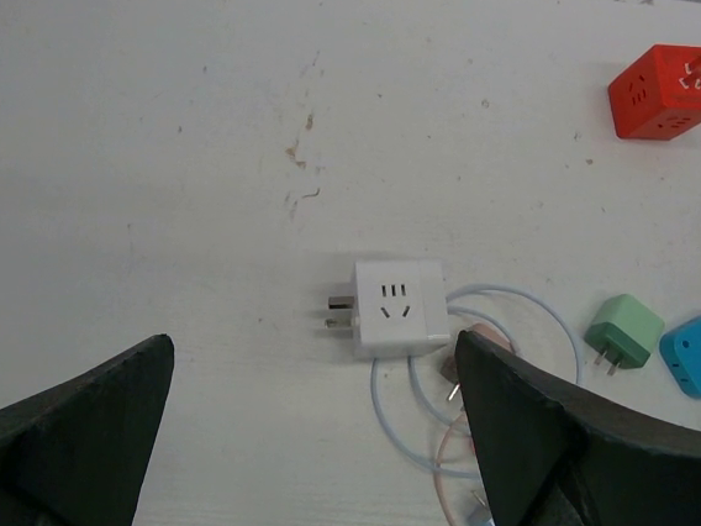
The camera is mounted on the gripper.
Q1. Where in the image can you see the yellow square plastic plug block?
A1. Can't see any yellow square plastic plug block

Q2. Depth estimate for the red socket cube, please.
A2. Approximately 398 millimetres

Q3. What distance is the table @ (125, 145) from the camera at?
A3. Approximately 380 millimetres

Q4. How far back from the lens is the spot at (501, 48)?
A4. Approximately 459 millimetres

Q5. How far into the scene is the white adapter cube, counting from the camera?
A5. Approximately 310 millimetres

